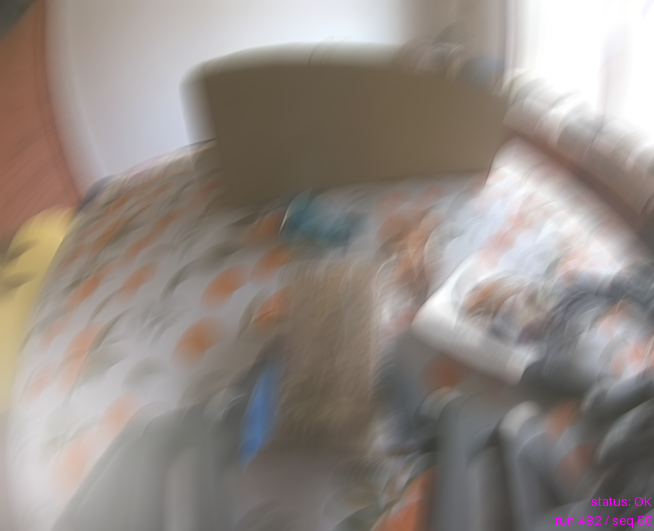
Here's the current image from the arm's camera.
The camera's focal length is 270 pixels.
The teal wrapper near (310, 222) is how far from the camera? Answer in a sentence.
Seen from the camera, the teal wrapper near (310, 222) lies at a depth of 174 millimetres.
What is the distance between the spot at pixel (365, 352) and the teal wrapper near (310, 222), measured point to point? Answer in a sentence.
distance from the spot at pixel (365, 352) to the teal wrapper near (310, 222) is roughly 101 millimetres
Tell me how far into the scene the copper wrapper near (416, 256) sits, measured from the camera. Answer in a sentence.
The scene depth at the copper wrapper near (416, 256) is 152 millimetres.
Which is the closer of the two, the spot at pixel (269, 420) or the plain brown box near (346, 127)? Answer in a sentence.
Of the two, the spot at pixel (269, 420) and the plain brown box near (346, 127), the one nearest the camera is the spot at pixel (269, 420).
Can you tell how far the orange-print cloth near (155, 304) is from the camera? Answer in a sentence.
The orange-print cloth near (155, 304) has a depth from the camera of 148 millimetres.
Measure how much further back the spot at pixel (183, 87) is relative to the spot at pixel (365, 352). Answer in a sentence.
Along the optical axis, the spot at pixel (183, 87) is offset behind the spot at pixel (365, 352) by 1224 millimetres.
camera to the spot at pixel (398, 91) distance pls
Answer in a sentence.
The distance between the camera and the spot at pixel (398, 91) comes out to 173 millimetres.
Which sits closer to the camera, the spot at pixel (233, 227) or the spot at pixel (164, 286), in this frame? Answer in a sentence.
Comparing the spot at pixel (233, 227) with the spot at pixel (164, 286), the nearer to the camera is the spot at pixel (164, 286).
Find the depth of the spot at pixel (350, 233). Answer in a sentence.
In this image, the depth of the spot at pixel (350, 233) is roughly 189 millimetres.
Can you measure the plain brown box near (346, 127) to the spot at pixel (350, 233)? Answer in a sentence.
A straight line from the plain brown box near (346, 127) to the spot at pixel (350, 233) would be 82 millimetres long.
